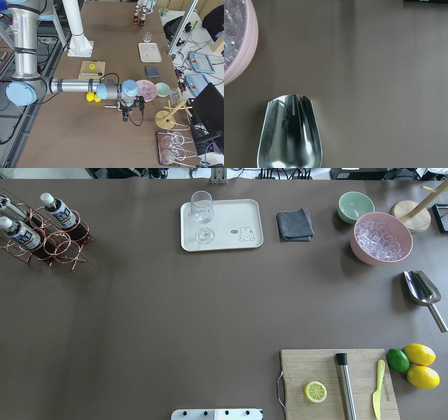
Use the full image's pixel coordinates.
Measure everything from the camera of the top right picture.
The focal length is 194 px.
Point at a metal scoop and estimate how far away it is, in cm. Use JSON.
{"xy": [289, 142], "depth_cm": 30.2}
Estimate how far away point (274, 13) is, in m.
0.324
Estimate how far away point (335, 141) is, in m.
0.327
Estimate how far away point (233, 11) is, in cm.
27.1
